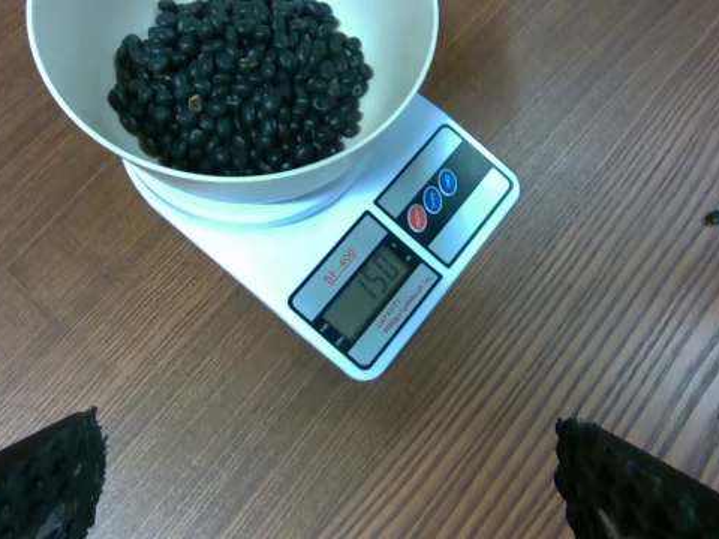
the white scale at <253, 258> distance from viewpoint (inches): 10
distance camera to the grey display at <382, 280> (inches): 10
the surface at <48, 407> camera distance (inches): 10
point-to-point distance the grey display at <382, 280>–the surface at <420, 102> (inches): 4
